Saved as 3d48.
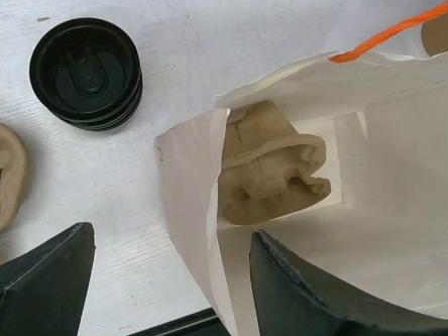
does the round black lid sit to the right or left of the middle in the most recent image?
Left
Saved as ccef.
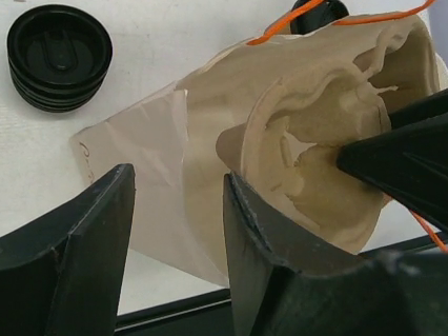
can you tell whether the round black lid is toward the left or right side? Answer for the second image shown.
Left
